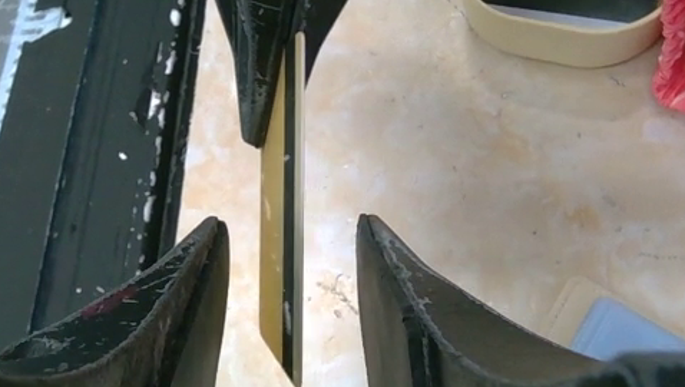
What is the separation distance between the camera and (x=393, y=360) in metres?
0.093

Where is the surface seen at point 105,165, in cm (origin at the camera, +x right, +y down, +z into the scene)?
(-14.2, -1.7, 36.2)

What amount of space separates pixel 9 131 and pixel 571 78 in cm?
33.4

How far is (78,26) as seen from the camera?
393 millimetres

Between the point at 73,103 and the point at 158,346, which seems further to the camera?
the point at 73,103

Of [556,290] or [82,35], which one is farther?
[82,35]

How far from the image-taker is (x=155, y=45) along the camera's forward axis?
0.379 m

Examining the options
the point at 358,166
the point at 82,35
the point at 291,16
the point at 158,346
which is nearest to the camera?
the point at 158,346

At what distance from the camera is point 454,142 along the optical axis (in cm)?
31.8

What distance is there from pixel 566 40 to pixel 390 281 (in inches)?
8.70

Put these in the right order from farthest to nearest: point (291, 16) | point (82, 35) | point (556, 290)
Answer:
point (82, 35), point (556, 290), point (291, 16)

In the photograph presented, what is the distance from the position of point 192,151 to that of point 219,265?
24.0 centimetres

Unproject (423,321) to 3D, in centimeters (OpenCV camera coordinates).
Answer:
(1.1, 1.7, 8.7)

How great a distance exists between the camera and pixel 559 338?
28.0cm

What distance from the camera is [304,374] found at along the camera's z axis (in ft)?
0.996

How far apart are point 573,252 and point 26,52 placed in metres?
0.355

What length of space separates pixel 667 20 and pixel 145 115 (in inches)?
10.89

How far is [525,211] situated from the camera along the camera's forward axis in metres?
0.300

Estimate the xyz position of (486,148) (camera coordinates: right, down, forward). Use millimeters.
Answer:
(71, -23, 313)

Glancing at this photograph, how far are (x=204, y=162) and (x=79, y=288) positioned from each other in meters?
0.098

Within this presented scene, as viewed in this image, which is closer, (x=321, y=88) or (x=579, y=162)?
(x=579, y=162)

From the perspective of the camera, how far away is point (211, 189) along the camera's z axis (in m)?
0.343

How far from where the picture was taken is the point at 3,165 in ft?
1.227
